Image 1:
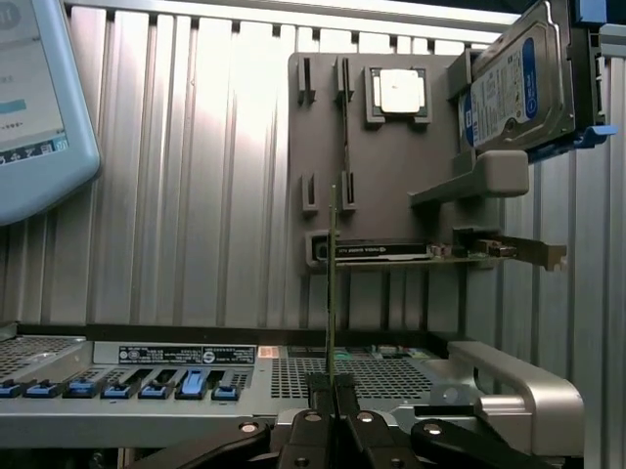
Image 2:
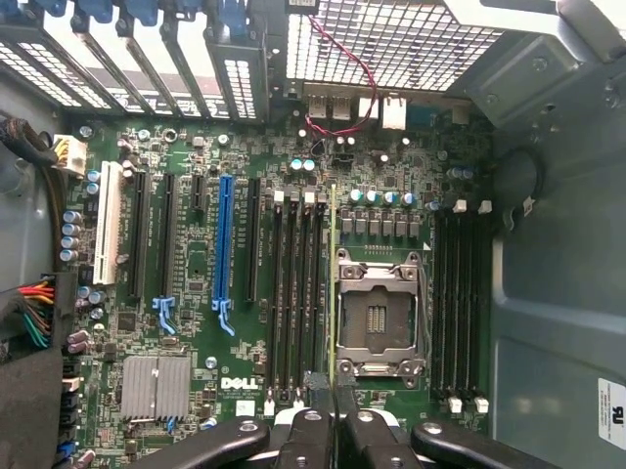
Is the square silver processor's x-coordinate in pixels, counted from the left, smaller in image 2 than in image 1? yes
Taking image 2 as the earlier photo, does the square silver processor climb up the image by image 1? yes
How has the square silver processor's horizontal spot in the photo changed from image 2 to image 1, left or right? right
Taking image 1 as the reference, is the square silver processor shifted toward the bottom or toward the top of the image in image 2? toward the bottom
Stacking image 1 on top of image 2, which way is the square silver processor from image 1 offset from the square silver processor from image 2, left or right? right
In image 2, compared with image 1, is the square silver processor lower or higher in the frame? lower
